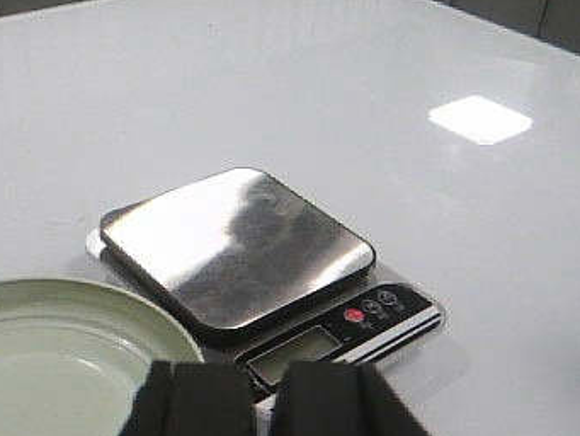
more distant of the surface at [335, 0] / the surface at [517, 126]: The surface at [335, 0]
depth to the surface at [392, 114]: 784 mm
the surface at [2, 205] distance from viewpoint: 611 mm
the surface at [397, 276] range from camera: 534 mm
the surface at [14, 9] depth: 1224 mm
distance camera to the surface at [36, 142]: 695 mm
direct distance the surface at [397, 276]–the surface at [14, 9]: 905 mm
